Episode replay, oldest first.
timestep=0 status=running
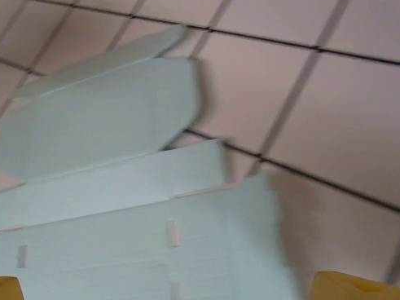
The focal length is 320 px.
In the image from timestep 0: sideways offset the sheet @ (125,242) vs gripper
Left by 2.8 cm.
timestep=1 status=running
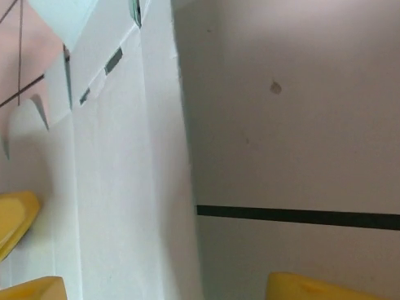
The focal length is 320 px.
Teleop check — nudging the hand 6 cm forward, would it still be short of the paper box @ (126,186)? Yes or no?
Yes.
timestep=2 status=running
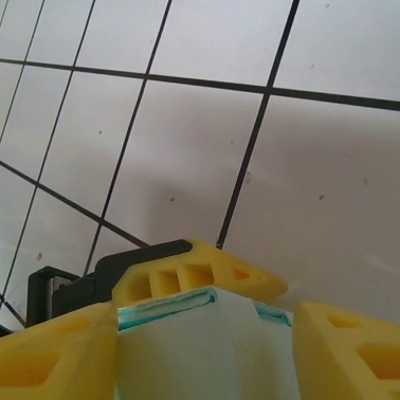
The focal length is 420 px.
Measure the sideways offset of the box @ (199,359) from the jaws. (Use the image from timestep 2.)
Left by 0.2 cm.
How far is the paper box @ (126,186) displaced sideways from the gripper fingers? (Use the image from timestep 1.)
Left by 1.8 cm.
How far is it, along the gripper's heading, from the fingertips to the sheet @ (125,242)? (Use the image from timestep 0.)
13.6 cm.
